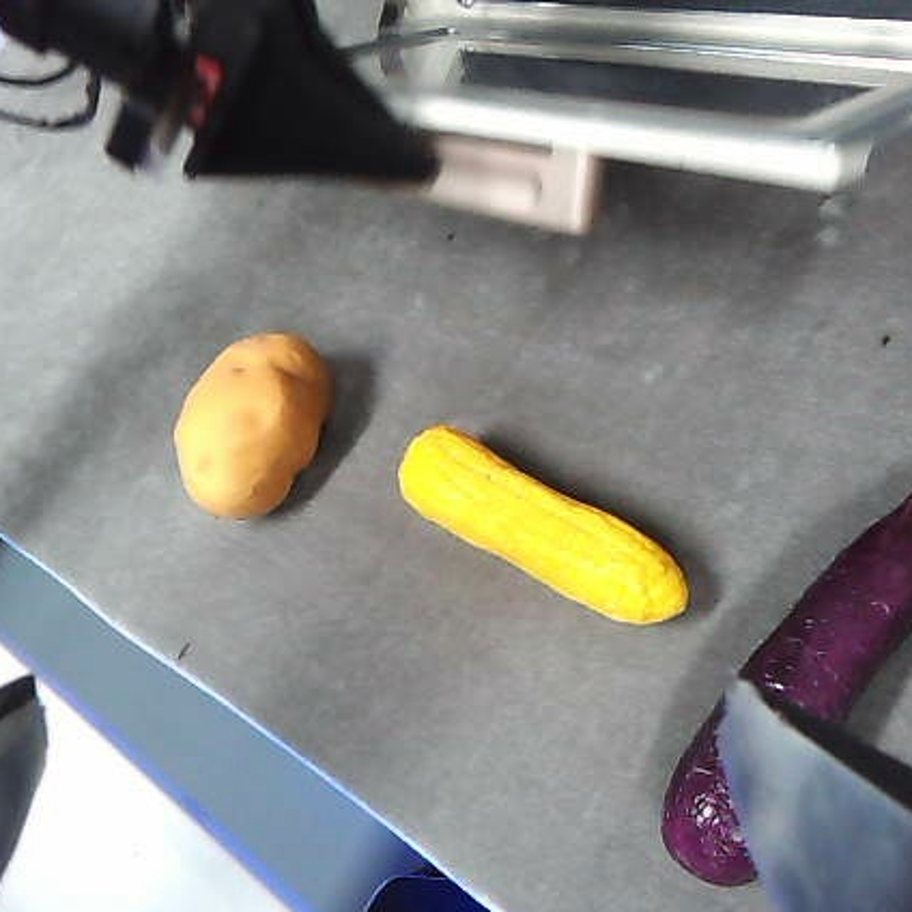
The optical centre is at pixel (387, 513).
> so where's the yellow corn cob relative to the camera? x, y, z please, in millimetres, axes x forward, y left, z up.
(361, -57, -4)
